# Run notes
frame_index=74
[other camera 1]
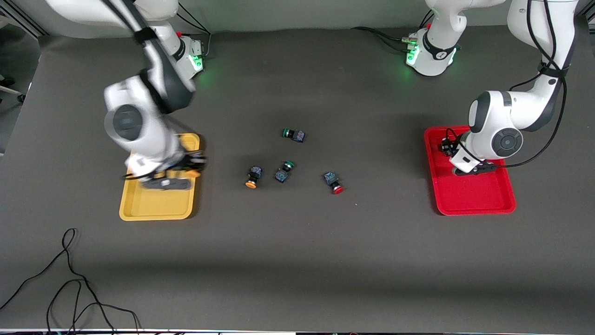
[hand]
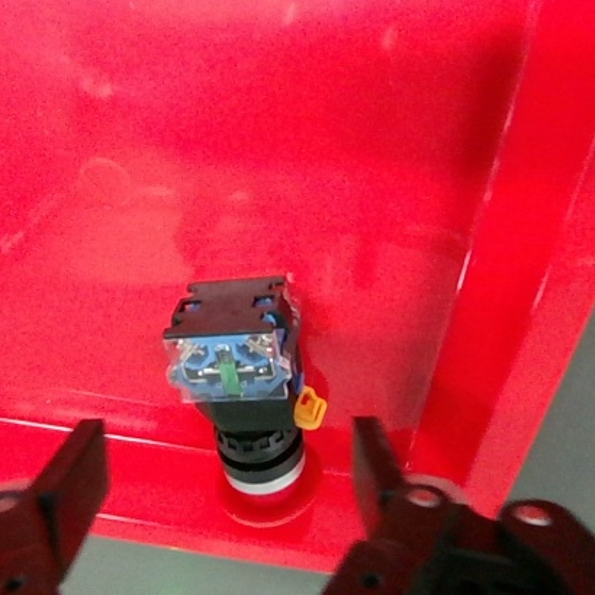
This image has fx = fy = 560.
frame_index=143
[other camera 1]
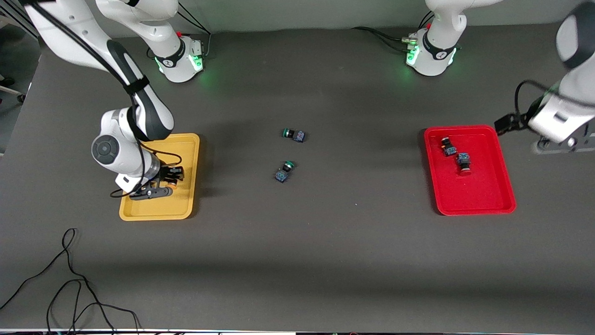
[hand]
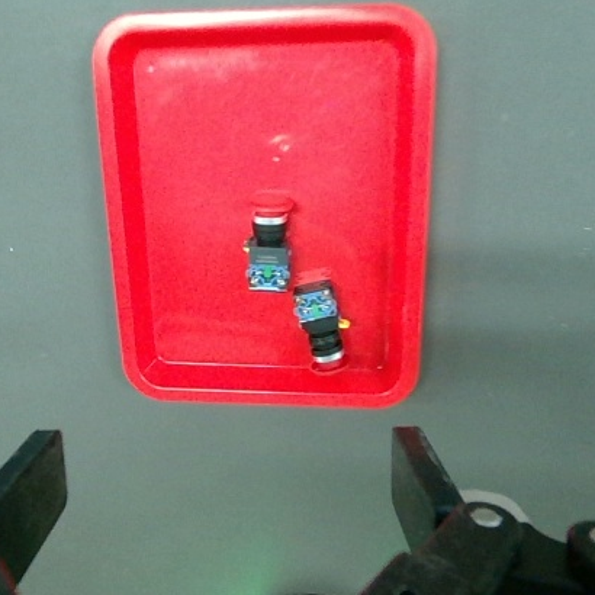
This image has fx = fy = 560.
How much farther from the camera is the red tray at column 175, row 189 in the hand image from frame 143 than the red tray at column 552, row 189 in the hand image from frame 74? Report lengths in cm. 36 centimetres
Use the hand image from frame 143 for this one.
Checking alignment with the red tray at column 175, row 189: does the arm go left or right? left
